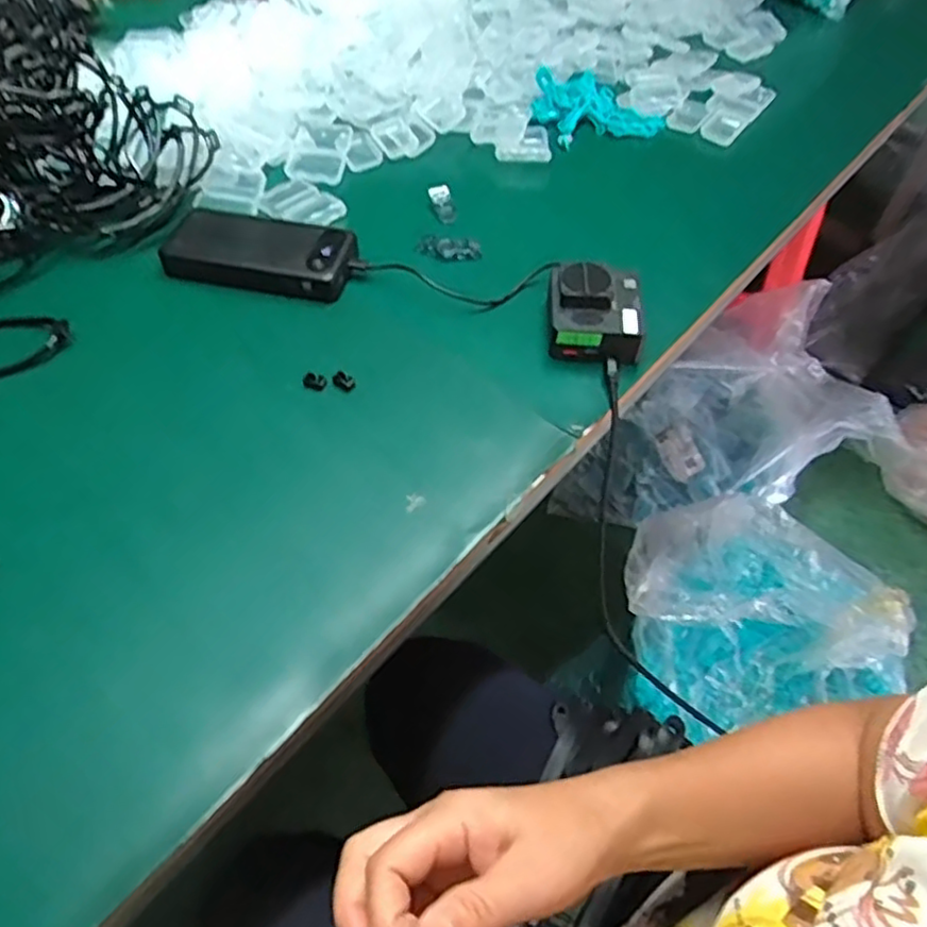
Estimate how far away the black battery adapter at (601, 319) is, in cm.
56.5
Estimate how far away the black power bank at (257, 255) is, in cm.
61.5
